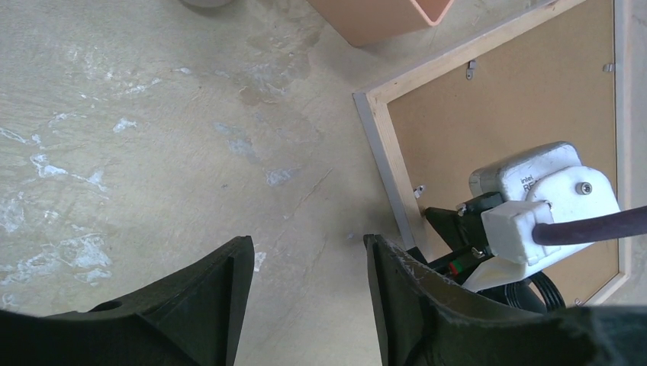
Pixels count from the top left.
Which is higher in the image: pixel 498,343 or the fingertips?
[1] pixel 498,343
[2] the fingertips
2
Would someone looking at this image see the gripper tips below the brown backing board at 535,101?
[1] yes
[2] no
1
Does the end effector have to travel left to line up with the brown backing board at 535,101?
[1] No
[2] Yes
1
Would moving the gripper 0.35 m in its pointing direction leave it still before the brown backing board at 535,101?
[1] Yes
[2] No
2
